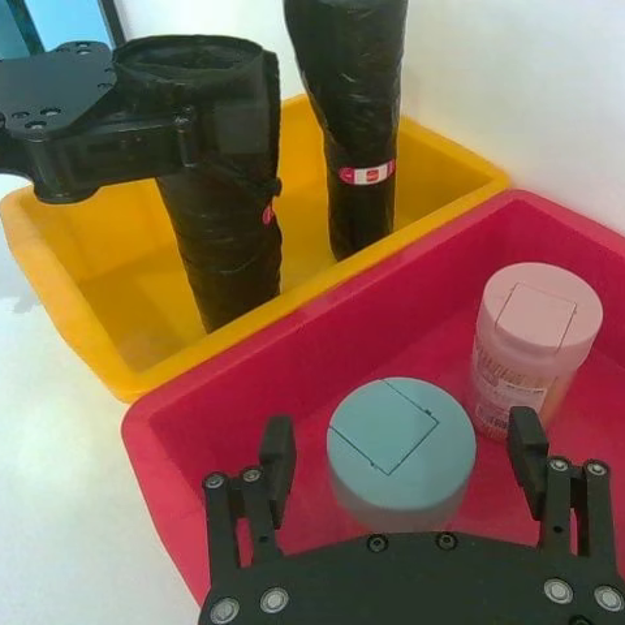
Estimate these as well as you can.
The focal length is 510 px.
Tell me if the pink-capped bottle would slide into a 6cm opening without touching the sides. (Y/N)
Y
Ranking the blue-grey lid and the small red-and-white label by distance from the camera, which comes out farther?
The small red-and-white label
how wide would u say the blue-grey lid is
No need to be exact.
Approximately 5cm
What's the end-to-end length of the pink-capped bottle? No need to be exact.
Approximately 9cm
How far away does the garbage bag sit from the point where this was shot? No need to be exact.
Approximately 23cm
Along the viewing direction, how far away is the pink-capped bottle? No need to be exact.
Approximately 20cm
